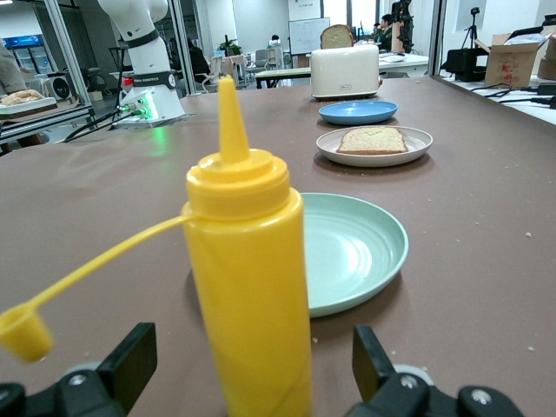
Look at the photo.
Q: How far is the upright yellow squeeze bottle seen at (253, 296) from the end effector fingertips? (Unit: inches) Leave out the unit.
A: 1.9
